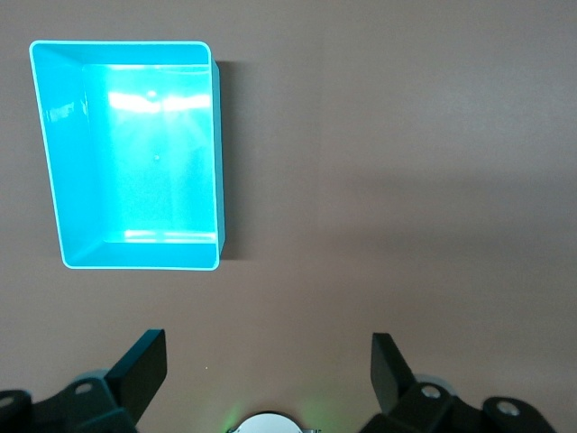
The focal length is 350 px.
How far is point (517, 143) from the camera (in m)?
0.584
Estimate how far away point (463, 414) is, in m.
0.102
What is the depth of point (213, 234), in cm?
62.1
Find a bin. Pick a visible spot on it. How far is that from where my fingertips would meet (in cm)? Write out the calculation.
Where the fingertips would meet: at (269, 352), depth: about 16.4 cm
Bin: at (217, 162), depth: about 53.7 cm
Ahead = object depth - fingertip depth = 53.7 - 16.4 = 37.3 cm
Right of the fingertips: about -10.3 cm
Down from the fingertips: about -15.1 cm
Distance = sqrt(ahead^2 + right^2 + down^2) = sqrt(37.3^2 + (-10.3)^2 + (-15.1)^2) = 41.5 cm
